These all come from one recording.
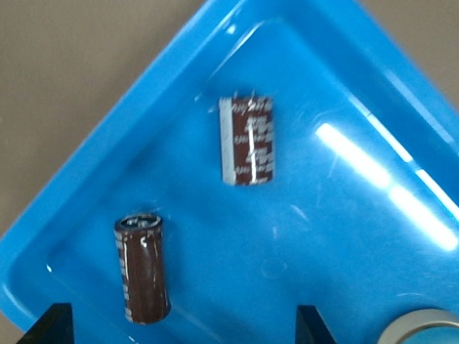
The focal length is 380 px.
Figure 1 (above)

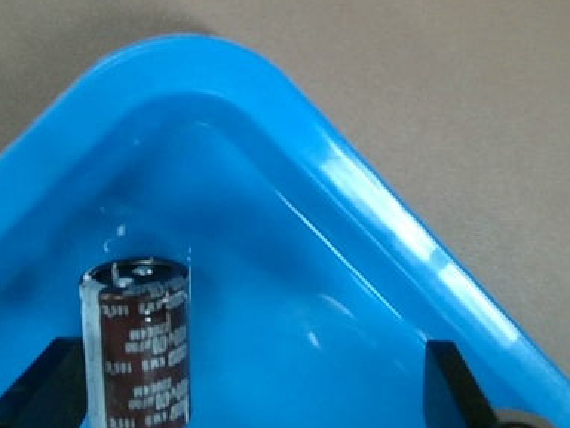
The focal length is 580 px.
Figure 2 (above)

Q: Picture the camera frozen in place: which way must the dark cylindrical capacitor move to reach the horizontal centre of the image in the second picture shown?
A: Right.
